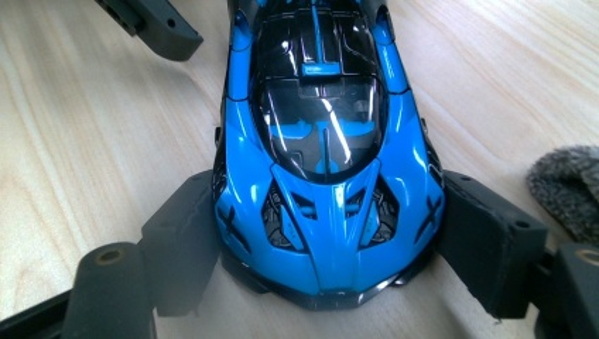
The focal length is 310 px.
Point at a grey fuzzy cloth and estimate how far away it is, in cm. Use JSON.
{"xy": [562, 180], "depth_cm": 10.0}
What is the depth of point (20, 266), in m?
0.101
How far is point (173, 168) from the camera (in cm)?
11.7
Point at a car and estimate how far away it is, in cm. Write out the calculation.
Position in the image: (327, 177)
Edges: (216, 154), (435, 154)
Size in the image = 435 - 216 = 219 px
Physical size ~ 5.9 cm
Distance from the camera = focal length * physical size / size in the image = 310 * 5.9 / 219 = 8.4 cm
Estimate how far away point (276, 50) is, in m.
0.087
